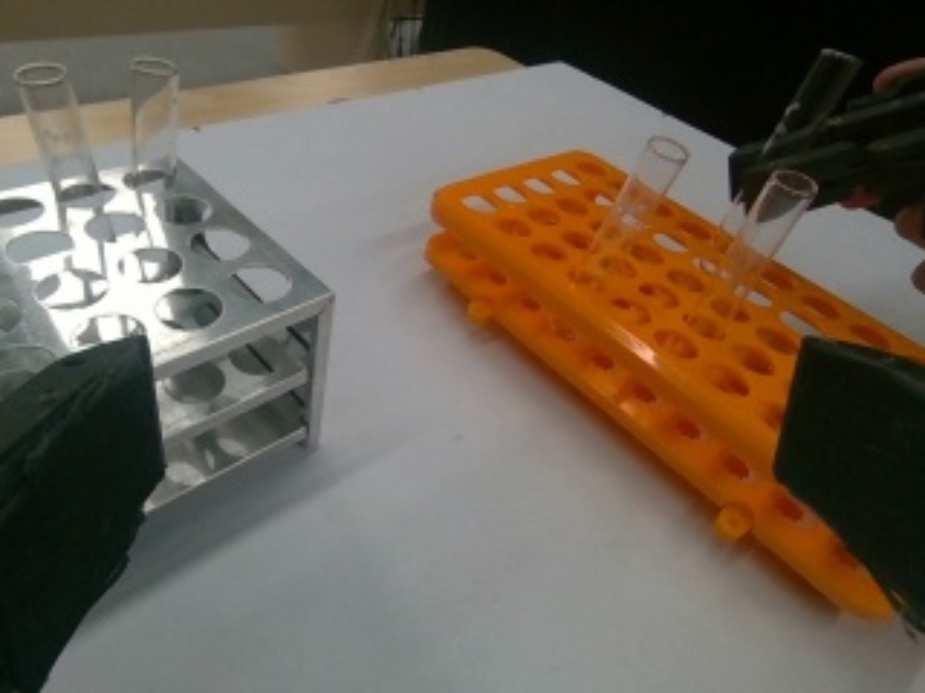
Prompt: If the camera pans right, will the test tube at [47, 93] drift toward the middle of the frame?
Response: no

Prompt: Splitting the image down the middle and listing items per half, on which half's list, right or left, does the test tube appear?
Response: left

